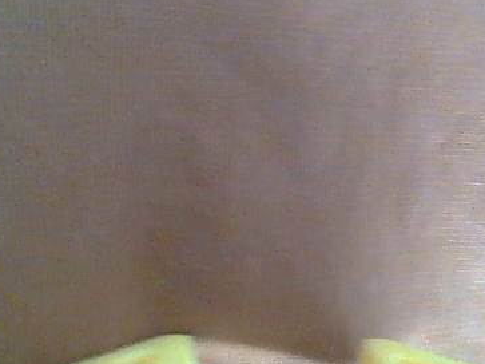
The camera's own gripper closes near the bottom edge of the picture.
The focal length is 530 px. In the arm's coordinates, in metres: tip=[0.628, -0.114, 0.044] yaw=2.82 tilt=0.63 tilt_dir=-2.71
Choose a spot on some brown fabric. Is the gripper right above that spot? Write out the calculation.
Brown fabric: at (303, 101)
Going straight down, the gripper lands at: (239, 332)
Error right in the image ≈ 0.015 m
Error up in the image ≈ 0.048 m
Image right, in the arm's axes = (cos(yaw), sin(yaw)) = (cos(2.82), sin(2.82)) = (-0.949, 0.316)
Image up, in the arm's axes = (-sin(yaw), cos(yaw)) = (-0.316, -0.949)
Move = error right × image right + error up × image up = 0.015 × (-0.949, 0.316) + 0.048 × (-0.316, -0.949) = (-0.029, -0.041) m
New position = tip + move = (0.628, -0.114) + (-0.029, -0.041) = (0.599, -0.155) m
Distance to move = √((-0.029)² + (-0.041)²) = 0.050 m
Lined up (within 0.02 m)? 0.050 ≥ 0.02, so no
